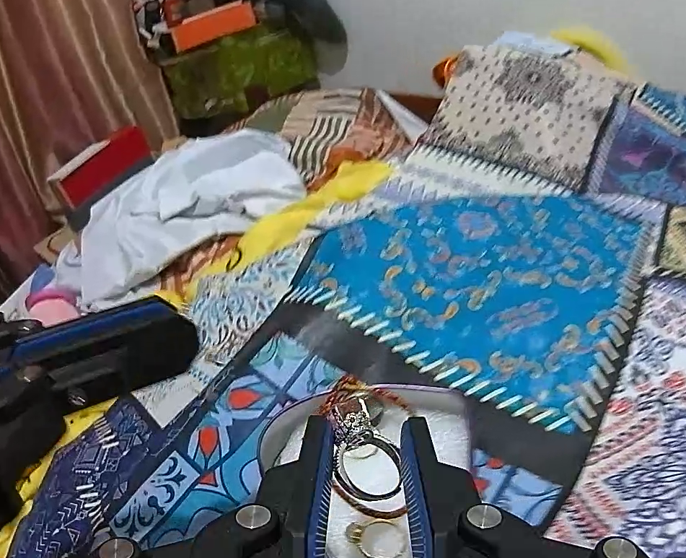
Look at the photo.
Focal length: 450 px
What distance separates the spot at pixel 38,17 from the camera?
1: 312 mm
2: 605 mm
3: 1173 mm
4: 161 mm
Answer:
3: 1173 mm
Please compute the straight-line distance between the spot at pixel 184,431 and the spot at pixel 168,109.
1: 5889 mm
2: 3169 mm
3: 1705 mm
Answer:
3: 1705 mm
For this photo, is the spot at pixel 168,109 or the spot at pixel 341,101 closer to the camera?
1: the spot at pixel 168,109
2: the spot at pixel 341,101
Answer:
2: the spot at pixel 341,101
